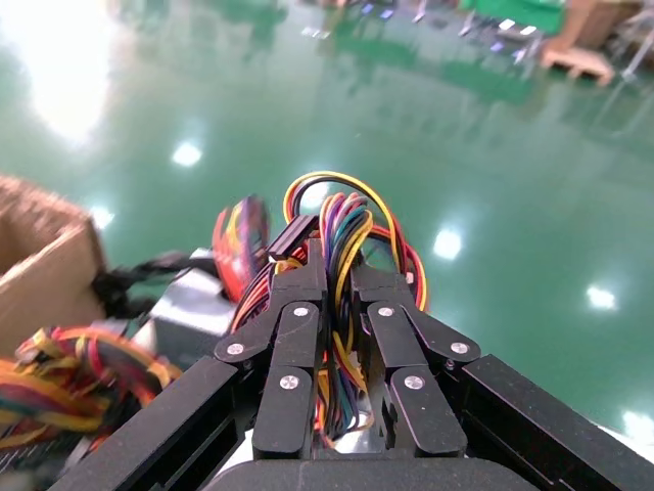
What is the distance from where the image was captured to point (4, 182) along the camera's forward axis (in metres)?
0.370

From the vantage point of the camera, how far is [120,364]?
22.7 cm

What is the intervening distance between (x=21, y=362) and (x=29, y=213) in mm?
187

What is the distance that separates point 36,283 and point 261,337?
0.288 metres

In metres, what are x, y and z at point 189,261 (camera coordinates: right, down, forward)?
(-0.111, 0.013, 0.354)

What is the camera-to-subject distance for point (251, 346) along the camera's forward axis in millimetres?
102

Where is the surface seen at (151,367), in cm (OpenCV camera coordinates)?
(-9.3, 6.5, 23.1)

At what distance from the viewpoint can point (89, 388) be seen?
0.240m

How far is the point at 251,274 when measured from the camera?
315mm

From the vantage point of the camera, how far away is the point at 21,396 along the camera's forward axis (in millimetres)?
218

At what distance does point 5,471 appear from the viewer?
0.225 metres

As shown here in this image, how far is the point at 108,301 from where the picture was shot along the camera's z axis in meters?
0.384

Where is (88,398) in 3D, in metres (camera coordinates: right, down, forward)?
(-0.132, 0.085, 0.238)

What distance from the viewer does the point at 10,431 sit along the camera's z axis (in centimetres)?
23.2

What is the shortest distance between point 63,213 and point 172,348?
0.144 metres

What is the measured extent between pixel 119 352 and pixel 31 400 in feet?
0.161

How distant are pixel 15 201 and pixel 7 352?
0.446 ft
